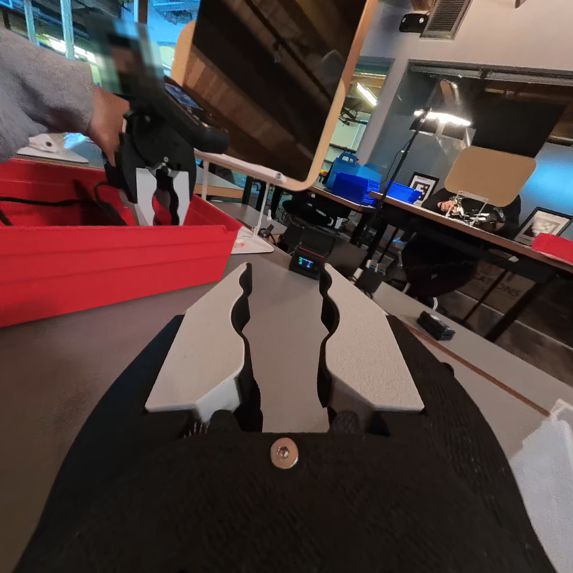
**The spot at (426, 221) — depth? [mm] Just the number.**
1545

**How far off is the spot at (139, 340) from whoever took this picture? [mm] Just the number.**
252

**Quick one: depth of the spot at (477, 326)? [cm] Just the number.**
248.4

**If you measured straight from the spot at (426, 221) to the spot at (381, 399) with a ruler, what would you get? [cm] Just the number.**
177.5

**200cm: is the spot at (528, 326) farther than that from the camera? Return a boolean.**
True

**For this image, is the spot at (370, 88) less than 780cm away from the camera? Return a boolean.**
True

